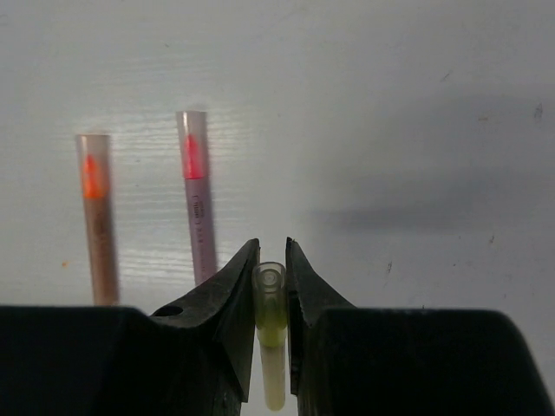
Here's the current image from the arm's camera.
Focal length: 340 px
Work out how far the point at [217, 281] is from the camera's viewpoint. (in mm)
About 98 millimeters.
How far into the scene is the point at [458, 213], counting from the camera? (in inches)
About 7.8 inches.
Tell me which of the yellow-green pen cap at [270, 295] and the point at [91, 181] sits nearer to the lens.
The yellow-green pen cap at [270, 295].
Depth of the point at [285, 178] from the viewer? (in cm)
About 20.3 centimeters.
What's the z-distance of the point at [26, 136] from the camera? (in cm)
About 21.0 centimeters.
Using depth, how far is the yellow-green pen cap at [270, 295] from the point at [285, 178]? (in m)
About 0.094 meters.
